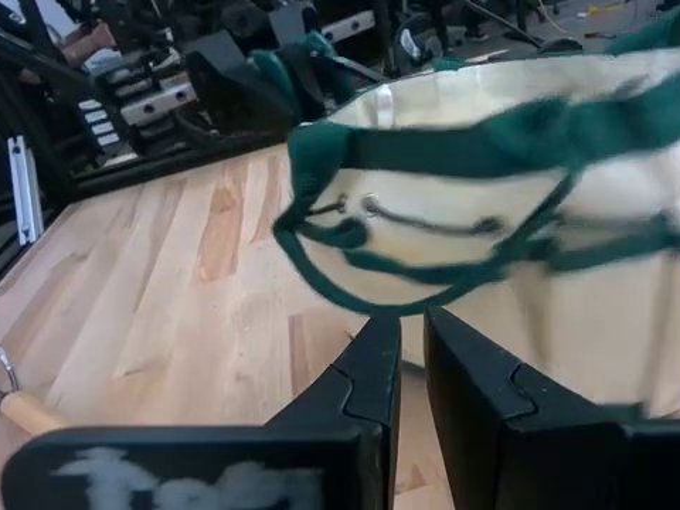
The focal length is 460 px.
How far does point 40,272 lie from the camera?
1.716ft

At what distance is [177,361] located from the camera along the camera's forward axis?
13.25 inches

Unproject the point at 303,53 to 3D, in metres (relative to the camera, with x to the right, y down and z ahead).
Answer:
(-0.020, -0.111, 0.255)

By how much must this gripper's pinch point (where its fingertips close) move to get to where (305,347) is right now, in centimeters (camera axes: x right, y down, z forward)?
(-4.2, 4.4, 20.6)

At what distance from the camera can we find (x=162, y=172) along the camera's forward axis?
699 millimetres

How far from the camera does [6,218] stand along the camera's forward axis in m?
0.70

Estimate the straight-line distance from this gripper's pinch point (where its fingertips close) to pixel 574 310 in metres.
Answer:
0.07

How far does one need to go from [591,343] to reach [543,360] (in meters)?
0.02

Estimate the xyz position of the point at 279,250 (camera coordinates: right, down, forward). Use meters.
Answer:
(-0.055, -0.005, 0.432)

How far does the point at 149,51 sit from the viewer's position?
27.4 cm

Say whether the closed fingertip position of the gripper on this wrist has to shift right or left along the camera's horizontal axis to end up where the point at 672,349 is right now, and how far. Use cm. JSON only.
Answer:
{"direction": "right", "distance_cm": 10.5}

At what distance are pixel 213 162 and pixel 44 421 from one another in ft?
1.49

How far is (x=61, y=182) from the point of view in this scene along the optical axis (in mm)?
682

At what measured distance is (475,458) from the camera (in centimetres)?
7.0

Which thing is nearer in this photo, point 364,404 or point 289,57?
point 364,404

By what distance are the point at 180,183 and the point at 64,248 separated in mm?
163

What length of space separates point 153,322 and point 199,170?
34.4 cm

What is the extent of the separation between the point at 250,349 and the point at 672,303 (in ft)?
0.84

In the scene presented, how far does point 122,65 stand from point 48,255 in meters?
0.37

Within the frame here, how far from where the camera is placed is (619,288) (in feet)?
0.47

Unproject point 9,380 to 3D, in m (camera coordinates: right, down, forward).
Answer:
(-0.252, 0.096, 0.371)

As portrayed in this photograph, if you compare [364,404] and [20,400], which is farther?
[20,400]

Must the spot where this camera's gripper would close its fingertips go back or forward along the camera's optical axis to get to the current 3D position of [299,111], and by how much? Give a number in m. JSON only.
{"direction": "forward", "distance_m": 0.142}

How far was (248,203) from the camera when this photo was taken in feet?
1.76

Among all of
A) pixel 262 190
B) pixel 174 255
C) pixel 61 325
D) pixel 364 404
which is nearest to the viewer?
pixel 364 404

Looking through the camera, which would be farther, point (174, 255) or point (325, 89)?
point (174, 255)

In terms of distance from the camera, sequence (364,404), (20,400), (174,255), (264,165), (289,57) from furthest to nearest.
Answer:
(264,165)
(174,255)
(20,400)
(289,57)
(364,404)
